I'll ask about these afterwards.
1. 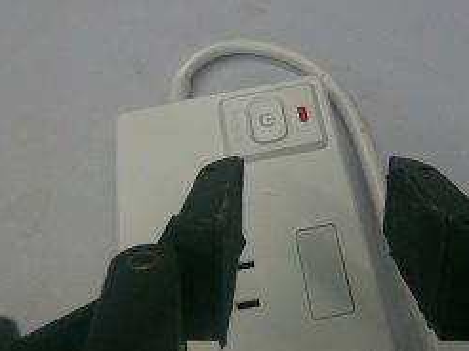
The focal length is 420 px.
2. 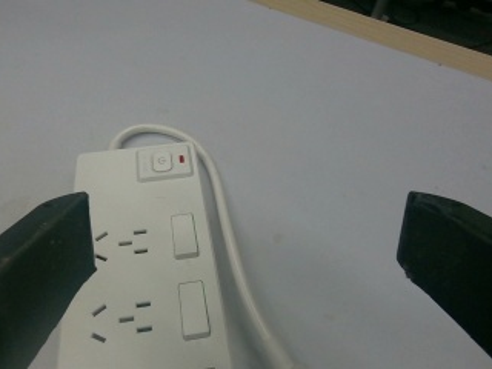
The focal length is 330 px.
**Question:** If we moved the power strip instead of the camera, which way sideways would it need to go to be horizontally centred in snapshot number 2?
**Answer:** Right

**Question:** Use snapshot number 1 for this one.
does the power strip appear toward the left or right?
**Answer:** Right

